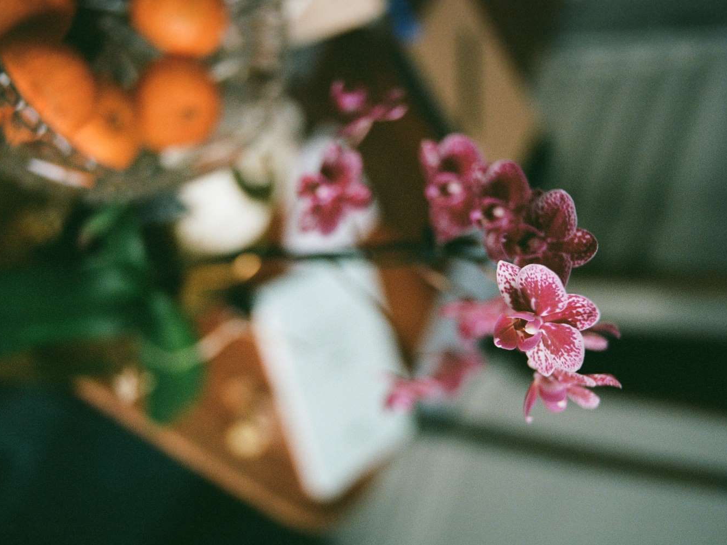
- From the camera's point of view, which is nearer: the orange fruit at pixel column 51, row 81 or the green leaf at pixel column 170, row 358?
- The orange fruit
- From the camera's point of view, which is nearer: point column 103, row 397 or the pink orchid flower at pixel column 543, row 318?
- The pink orchid flower at pixel column 543, row 318
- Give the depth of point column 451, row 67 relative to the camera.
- About 53.9cm
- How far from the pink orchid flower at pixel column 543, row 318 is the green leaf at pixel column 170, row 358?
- About 28.8cm
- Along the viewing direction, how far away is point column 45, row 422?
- About 50.5cm
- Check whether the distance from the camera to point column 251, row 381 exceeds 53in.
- Nope
